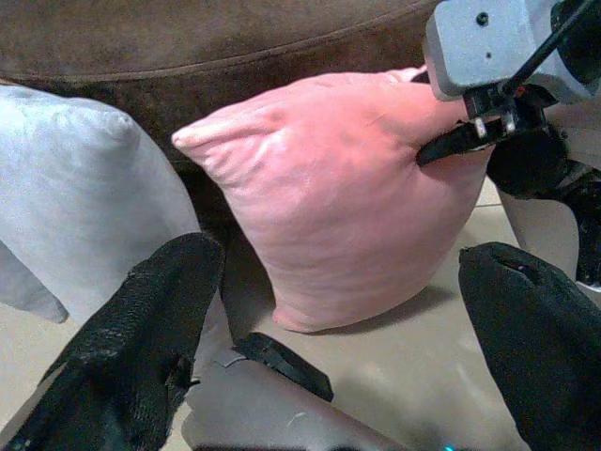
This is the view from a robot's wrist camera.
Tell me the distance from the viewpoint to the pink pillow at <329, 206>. 340 mm.
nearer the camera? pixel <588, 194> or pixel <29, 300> Pixel <588, 194>.
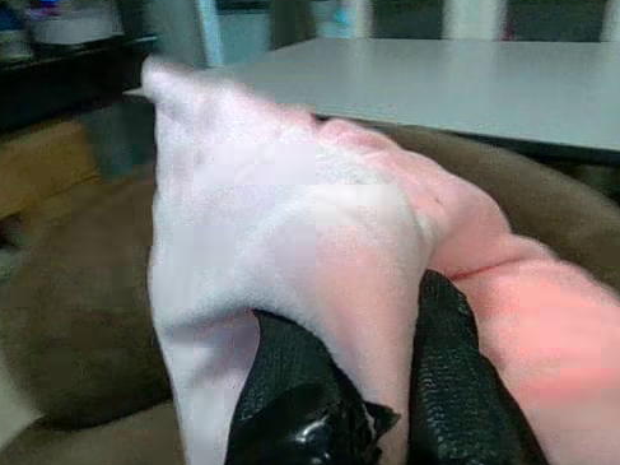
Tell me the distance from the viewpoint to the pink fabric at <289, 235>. 71 mm.
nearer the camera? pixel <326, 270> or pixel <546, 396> Pixel <326, 270>.
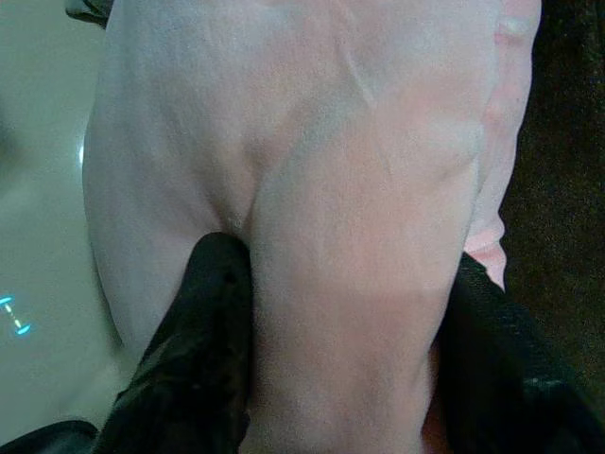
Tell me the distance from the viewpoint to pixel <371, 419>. 66 mm.
